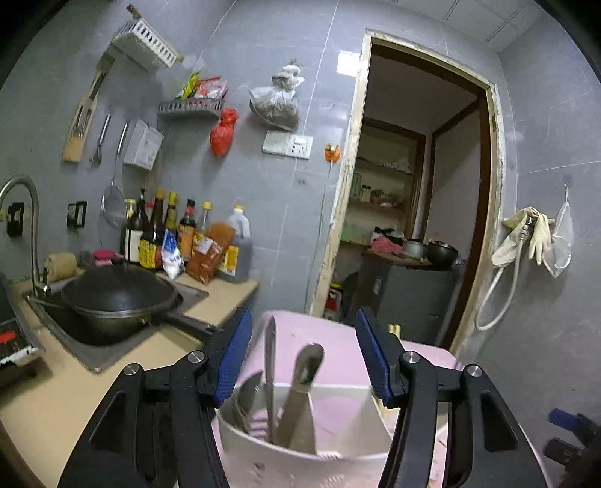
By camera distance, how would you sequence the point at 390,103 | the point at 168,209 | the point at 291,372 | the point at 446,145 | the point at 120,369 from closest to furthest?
the point at 120,369
the point at 291,372
the point at 168,209
the point at 446,145
the point at 390,103

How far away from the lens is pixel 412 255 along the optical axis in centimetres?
138.9

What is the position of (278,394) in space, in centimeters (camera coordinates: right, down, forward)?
(-1.8, 11.1, 15.7)

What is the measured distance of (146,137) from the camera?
580 millimetres

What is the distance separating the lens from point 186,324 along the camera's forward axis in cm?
31.8

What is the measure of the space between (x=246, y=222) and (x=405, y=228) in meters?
1.66

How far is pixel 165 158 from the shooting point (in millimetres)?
775

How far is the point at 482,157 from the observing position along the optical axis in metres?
0.81

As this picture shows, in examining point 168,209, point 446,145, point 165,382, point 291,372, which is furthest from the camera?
point 446,145

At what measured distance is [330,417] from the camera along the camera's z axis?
250mm

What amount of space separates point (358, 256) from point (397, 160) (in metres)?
1.02

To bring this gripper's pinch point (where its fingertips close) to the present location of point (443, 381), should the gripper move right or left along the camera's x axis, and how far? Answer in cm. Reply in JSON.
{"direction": "right", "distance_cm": 5.1}

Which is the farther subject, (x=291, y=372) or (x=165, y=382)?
(x=291, y=372)

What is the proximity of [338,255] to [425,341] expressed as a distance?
3.705ft

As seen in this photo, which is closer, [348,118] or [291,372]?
[291,372]

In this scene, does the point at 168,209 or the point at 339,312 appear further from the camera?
the point at 339,312

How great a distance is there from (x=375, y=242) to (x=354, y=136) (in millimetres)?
1196

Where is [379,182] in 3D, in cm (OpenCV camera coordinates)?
(73.0, -67.0, 202.8)

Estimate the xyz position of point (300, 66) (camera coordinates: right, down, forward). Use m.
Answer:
(-0.007, -0.755, 0.706)

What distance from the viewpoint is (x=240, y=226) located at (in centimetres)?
72.6

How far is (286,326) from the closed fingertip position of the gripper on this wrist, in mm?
377

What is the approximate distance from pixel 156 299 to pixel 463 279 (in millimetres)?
1193

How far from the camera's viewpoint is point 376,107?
1777 mm

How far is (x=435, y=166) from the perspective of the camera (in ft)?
5.47

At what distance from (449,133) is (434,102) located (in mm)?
279

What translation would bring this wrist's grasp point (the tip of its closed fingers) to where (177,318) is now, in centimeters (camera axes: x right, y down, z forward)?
(-20.5, 7.3, 20.1)

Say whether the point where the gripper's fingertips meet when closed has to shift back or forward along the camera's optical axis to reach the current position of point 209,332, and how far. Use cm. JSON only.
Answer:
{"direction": "forward", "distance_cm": 17.2}
